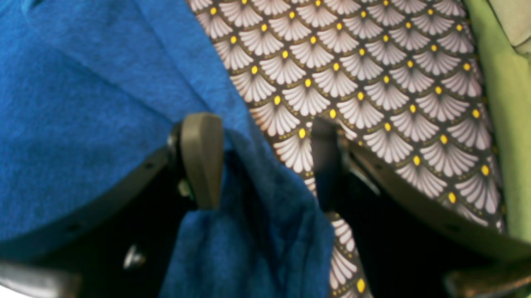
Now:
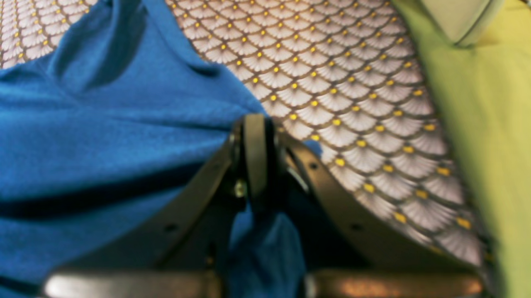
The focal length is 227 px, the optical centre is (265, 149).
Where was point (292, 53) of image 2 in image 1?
[310, 30]
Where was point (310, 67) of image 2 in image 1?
[332, 56]
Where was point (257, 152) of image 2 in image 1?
moved
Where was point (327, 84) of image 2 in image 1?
[353, 85]
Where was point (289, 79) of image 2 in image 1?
[302, 72]
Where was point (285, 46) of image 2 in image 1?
[301, 19]
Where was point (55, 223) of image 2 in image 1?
out of view
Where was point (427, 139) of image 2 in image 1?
[476, 185]
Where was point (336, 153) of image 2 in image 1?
hidden
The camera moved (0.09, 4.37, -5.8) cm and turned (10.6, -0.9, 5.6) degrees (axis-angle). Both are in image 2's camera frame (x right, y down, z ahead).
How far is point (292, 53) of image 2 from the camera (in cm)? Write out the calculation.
In image 1: (310, 30)
Lens distortion: small
Corrected for the turn = (310, 30) rotated by (-10.6, 0.9, -5.6) degrees = (301, 75)
Parallax in y = 75 - 53 = 22 px
Pixels from centre = 75 - 149 = -74 px
Depth = (focal length × move down - pixels from centre × move ahead) / parallax = (227 × 4.37 - (-74) × (-5.8)) / 22 = (991.99 - 429.2) / 22 = 562.79 / 22 = 25.6 cm
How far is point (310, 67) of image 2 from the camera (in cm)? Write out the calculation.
In image 1: (332, 56)
Lens distortion: small
Corrected for the turn = (332, 56) rotated by (-10.6, 0.9, -5.6) degrees = (325, 96)
Parallax in y = 96 - 67 = 29 px
Pixels from centre = 96 - 149 = -53 px
Depth = (focal length × move down - pixels from centre × move ahead) / parallax = (227 × 4.37 - (-53) × (-5.8)) / 29 = (991.99 - 307.4) / 29 = 684.59 / 29 = 23.6 cm
